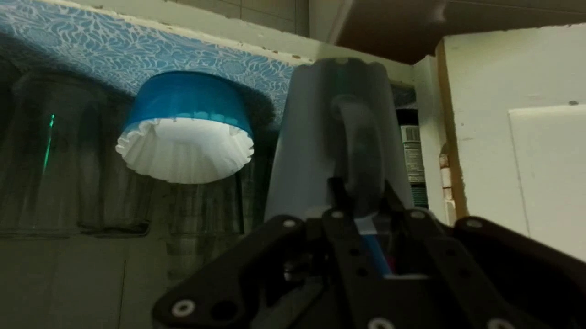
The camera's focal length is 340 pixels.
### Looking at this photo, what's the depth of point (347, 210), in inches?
Approximately 5.1 in.

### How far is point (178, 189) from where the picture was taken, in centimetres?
44.9 cm from the camera.

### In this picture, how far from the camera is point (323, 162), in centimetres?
Point (323, 162) sits about 18.2 cm away.

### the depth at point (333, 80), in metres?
Its depth is about 0.212 m.

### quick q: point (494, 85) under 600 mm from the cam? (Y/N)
Y.

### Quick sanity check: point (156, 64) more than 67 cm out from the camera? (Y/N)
N.

